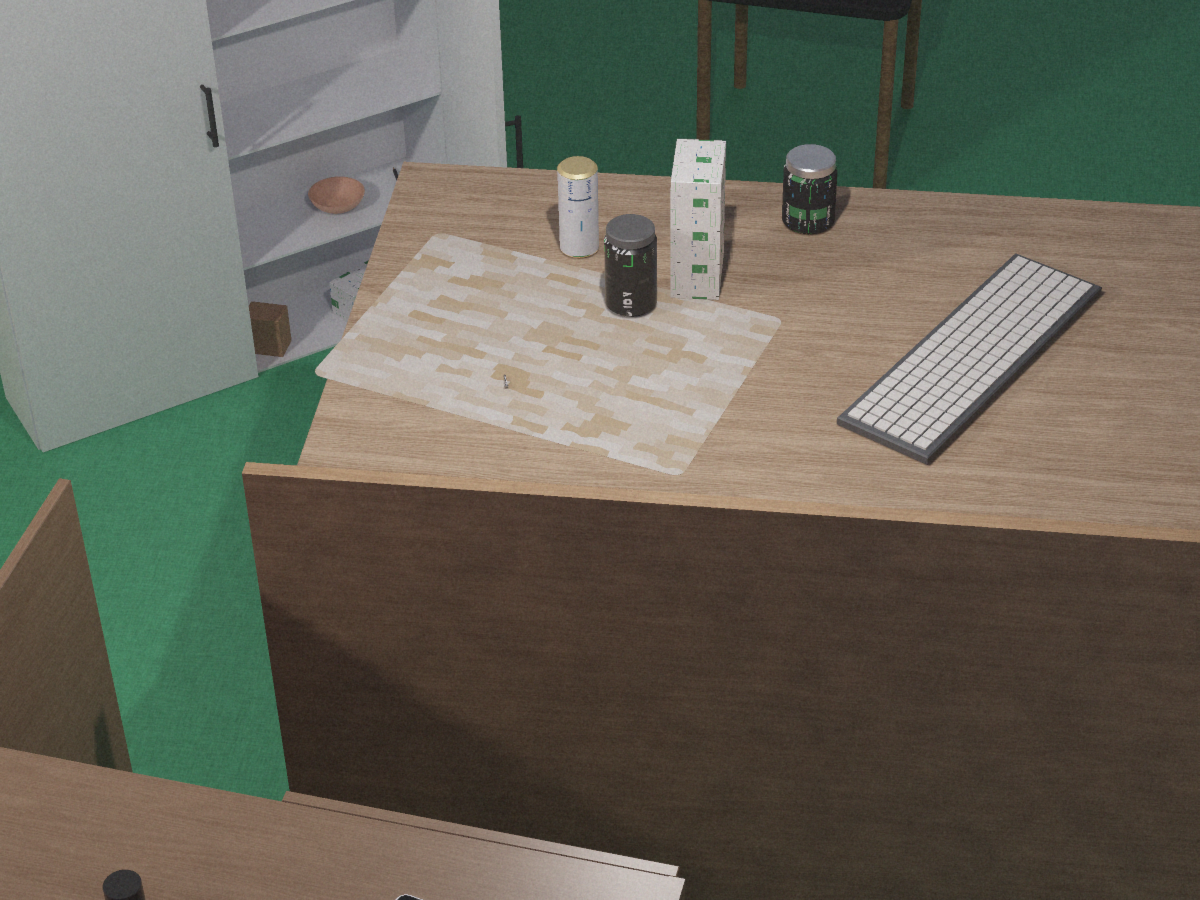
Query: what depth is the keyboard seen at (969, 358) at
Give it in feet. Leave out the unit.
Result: 9.7
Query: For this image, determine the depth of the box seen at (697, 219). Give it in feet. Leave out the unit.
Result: 9.9
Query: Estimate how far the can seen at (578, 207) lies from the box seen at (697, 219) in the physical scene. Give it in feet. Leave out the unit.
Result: 0.6
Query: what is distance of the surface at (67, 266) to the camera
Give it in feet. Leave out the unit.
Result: 13.6
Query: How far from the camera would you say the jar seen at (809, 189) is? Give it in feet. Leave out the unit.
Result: 10.3
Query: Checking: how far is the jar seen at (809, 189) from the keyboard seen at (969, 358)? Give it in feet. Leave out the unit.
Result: 1.2
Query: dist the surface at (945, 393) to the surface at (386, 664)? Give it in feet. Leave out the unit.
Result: 2.5
